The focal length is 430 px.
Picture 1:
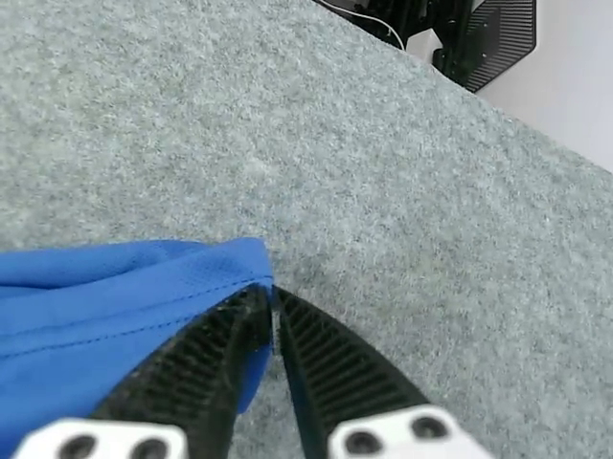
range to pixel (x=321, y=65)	24 centimeters.
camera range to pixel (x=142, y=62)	22 centimeters.
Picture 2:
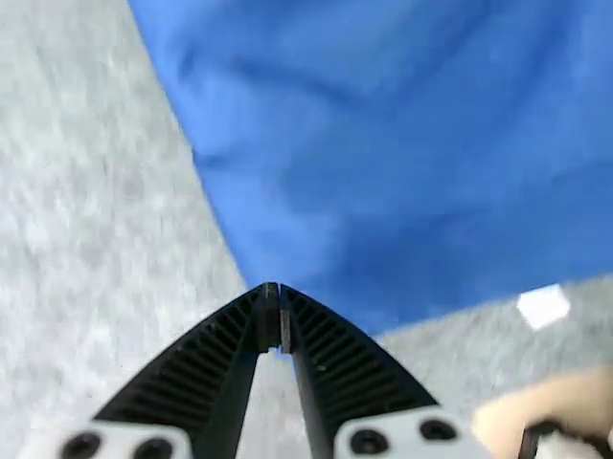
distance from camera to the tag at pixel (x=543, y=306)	19 centimeters.
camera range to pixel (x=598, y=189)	17 centimeters.
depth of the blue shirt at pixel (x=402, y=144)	16 centimeters.
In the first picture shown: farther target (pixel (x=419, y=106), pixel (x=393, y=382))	Pixel (x=419, y=106).
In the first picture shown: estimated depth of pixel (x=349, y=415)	8 centimeters.
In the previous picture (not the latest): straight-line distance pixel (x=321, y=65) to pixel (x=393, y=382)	20 centimeters.
